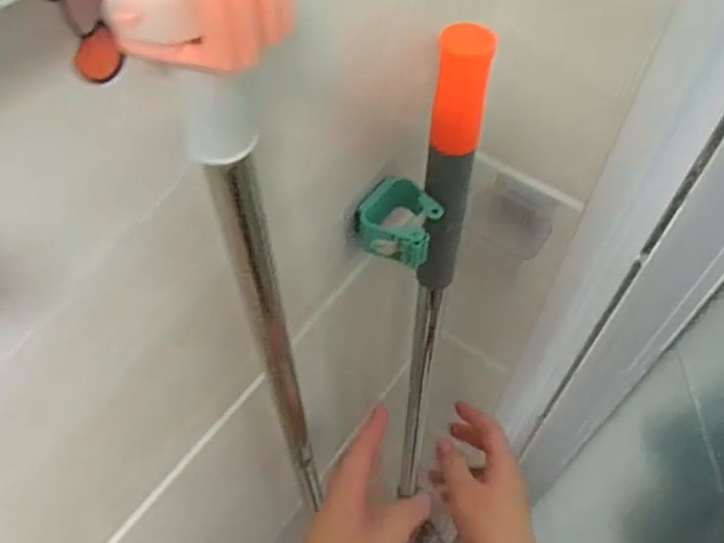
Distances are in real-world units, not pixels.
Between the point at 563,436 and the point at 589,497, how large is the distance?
138mm

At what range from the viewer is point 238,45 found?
0.538 ft

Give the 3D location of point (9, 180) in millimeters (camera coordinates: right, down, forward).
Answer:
(-102, -26, 183)

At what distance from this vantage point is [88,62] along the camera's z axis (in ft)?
0.608

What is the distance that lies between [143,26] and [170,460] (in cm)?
26.4

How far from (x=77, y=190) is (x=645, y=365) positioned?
609mm

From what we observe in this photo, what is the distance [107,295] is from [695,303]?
0.497m

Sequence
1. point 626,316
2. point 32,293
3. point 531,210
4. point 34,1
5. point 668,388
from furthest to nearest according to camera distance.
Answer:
point 626,316 > point 668,388 > point 531,210 > point 32,293 > point 34,1

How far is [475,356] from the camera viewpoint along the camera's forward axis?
0.742m

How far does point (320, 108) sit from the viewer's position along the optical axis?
308 mm

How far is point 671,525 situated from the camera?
0.587 meters

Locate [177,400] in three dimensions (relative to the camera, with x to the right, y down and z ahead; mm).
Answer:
(-97, 68, 329)

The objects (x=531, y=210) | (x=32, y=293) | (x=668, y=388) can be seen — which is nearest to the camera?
(x=32, y=293)

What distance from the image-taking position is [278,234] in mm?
324

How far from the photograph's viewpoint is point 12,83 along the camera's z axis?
168 mm

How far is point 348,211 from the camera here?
388 millimetres

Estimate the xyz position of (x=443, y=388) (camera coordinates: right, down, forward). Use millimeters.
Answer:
(102, 146, 768)

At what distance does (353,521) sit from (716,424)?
32.8 centimetres

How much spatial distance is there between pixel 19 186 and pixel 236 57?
78mm

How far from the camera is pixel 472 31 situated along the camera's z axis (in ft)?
1.043

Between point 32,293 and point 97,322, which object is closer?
point 32,293

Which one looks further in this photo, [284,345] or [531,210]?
[531,210]

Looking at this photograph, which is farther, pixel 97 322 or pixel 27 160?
pixel 97 322
